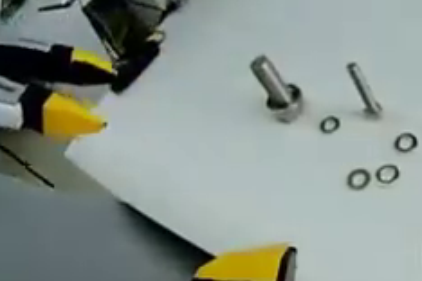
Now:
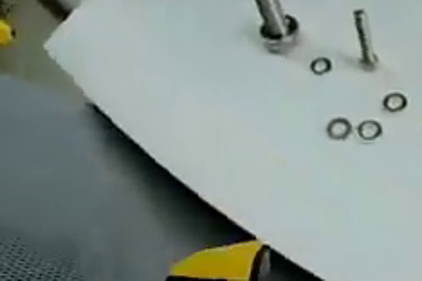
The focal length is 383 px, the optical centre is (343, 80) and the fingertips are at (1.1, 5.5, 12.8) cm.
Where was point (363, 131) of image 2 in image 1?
[381, 176]
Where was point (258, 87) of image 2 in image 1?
[274, 155]
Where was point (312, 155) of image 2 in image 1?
[338, 208]
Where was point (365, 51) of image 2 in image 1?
[367, 101]
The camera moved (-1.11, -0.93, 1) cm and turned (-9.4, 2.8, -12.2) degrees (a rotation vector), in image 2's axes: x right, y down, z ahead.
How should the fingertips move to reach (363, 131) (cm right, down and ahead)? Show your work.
In image 1: (381, 176)
Lens distortion: too large to triangulate
Depth by eye ≈ 28.4 cm
Right of the camera = (x − centre x) × depth ÷ focal length = (363 − 343) × 28.4 ÷ 383 = 1.5 cm
Down from the camera = (y − centre y) × depth ÷ focal length = (131 − 80) × 28.4 ÷ 383 = 3.8 cm
From the fingertips = (right, down, depth) − fingertips = (1.5, 3.8, 28.4) − (1.1, 5.5, 12.8) = (0.4, -1.7, 15.6) cm
Would closing now pinch that exact spot? no
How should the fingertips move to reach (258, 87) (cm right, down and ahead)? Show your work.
In image 1: (274, 155)
Lens distortion: too large to triangulate
Depth by eye ≈ 32.9 cm
Right of the camera = (x − centre x) × depth ÷ focal length = (258 − 343) × 32.9 ÷ 383 = -7.3 cm
Down from the camera = (y − centre y) × depth ÷ focal length = (87 − 80) × 32.9 ÷ 383 = 0.6 cm
From the fingertips = (right, down, depth) − fingertips = (-7.3, 0.6, 32.9) − (1.1, 5.5, 12.8) = (-8.4, -4.9, 20.1) cm
Would closing now pinch that exact spot? no
